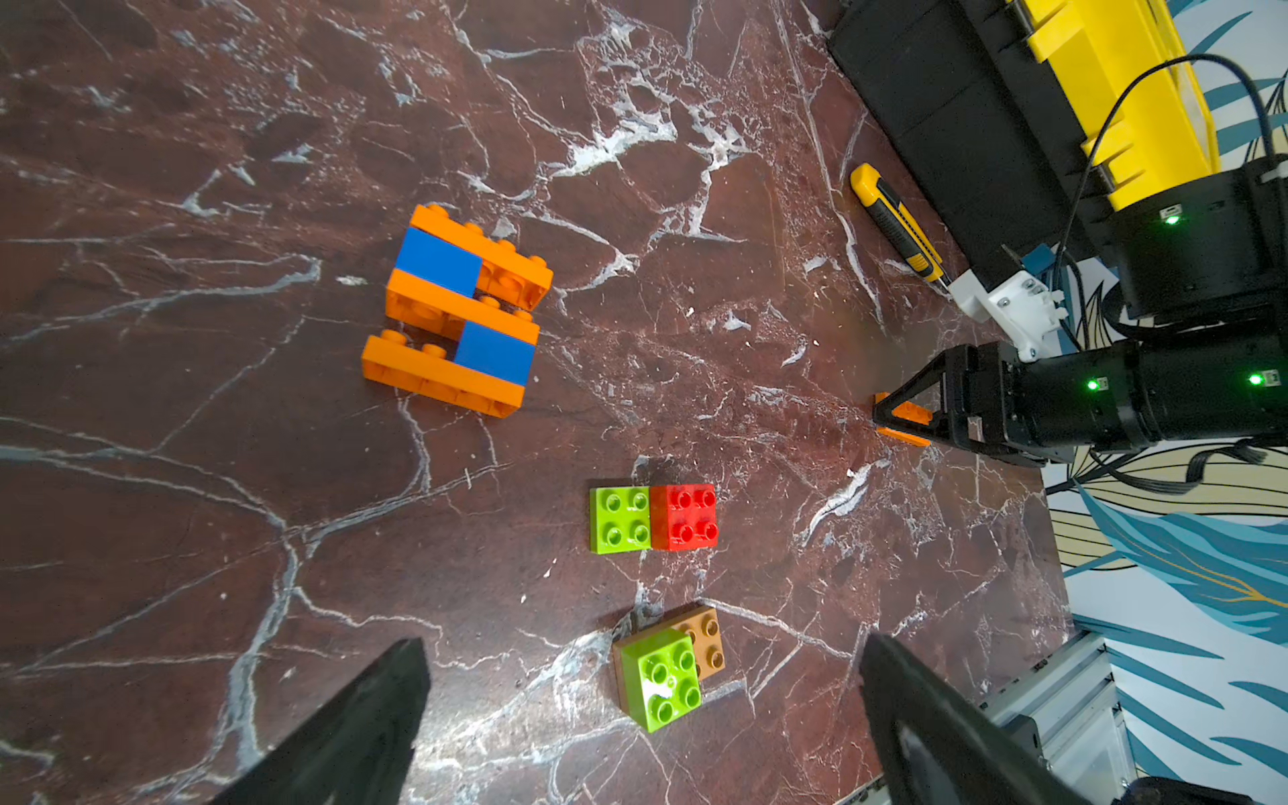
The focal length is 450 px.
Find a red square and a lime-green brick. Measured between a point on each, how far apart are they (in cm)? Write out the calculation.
Red square: pixel (681, 507), depth ≈ 23.4 cm
Lime-green brick: pixel (659, 663), depth ≈ 21.3 cm
Offset across the image ≈ 6.6 cm
Depth offset = 23.4 - 21.3 = 2.1 cm
Total distance = sqrt(offset across the image^2 + depth offset^2) = sqrt(6.6^2 + 2.1^2) = 6.9 cm
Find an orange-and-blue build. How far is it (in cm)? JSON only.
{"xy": [467, 289], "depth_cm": 19.9}
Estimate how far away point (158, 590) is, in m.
0.158
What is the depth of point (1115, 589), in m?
0.526
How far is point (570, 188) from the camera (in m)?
0.272
